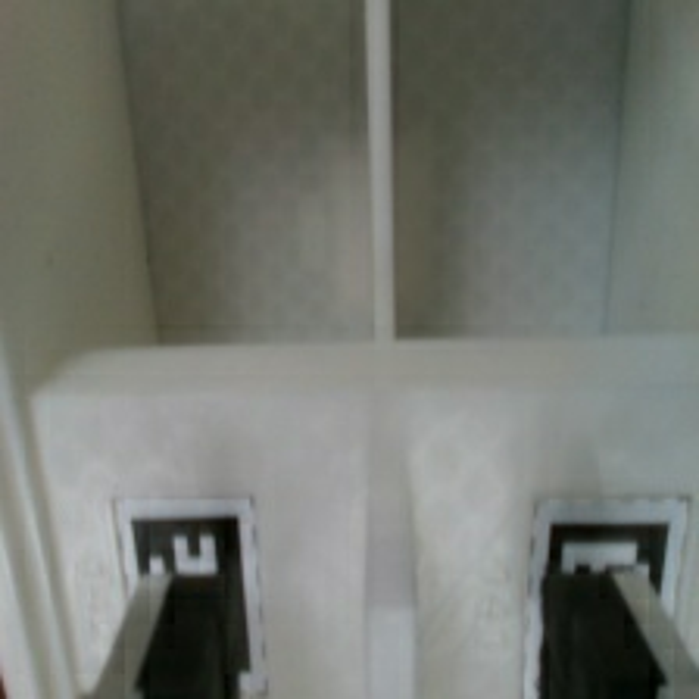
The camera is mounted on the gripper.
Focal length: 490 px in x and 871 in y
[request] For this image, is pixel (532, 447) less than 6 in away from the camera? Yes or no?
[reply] yes
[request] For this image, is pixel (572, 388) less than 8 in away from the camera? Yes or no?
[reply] yes
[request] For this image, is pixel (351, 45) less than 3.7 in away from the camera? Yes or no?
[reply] no
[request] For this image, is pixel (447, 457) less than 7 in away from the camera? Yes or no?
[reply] yes
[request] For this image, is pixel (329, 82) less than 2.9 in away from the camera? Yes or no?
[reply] no
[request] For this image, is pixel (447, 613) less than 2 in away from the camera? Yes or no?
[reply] no
